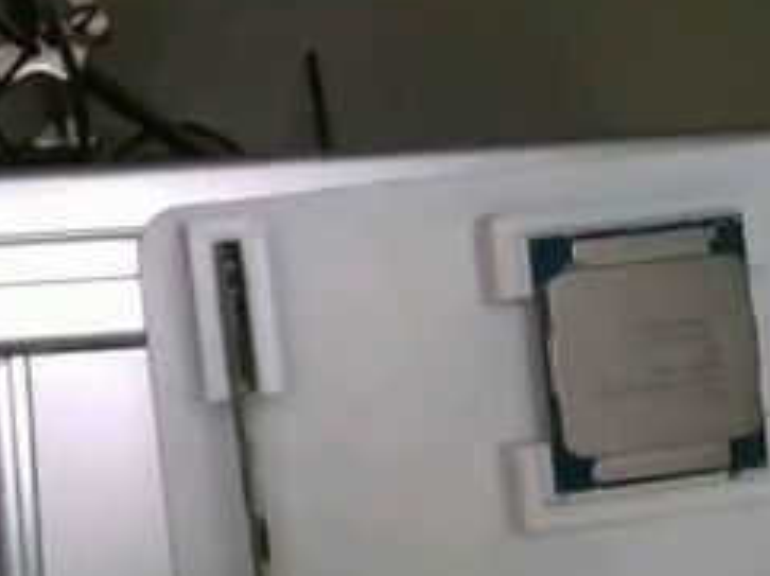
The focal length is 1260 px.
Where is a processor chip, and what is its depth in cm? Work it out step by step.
Pixel: (647, 316)
Edge pixels: (636, 229), (664, 482)
Size in the image = sqrt((664 - 636)^2 + (482 - 229)^2) = 255 px
True size ≈ 5.1 cm
Depth = focal length * true size / size in the image = 1260 * 5.1 / 255 = 25.2 cm
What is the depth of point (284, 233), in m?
0.256
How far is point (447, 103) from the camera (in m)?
1.107
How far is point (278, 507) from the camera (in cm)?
25.7
